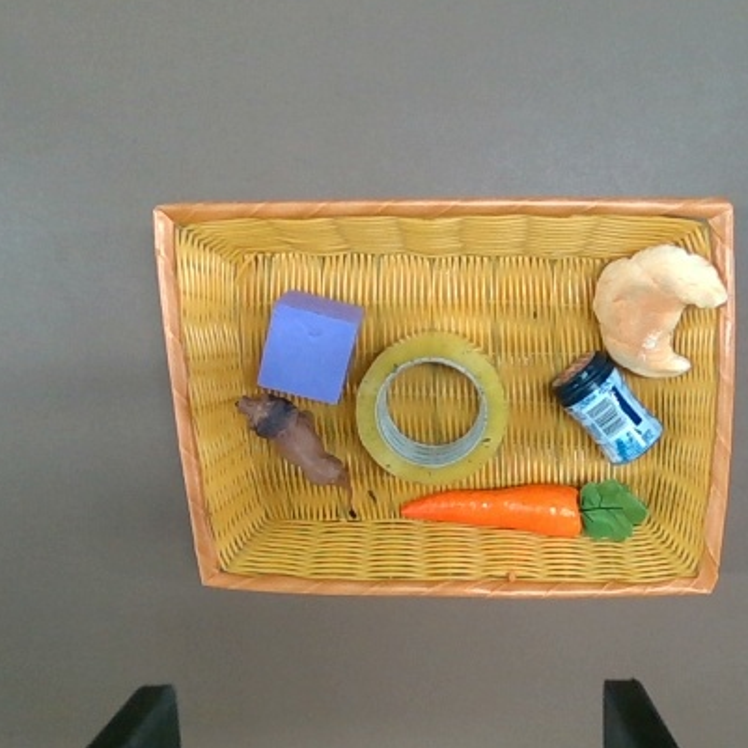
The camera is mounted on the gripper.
Question: Looking at the picture, what's the actual width of the tape at (x=426, y=463)? Say it as you would aloud.
Answer: eleven centimetres

Question: Tell me the distance between the tape at (x=426, y=463) and the purple block at (x=314, y=329). Say it as you would aloud.
Answer: thirteen centimetres

Question: Let me know the depth of the brown basket at (x=500, y=273). Say it as you would aloud.
Answer: fifty-five centimetres

Question: Width across the brown basket at (x=500, y=273), please. Say it as you would aloud.
Answer: thirty-nine centimetres

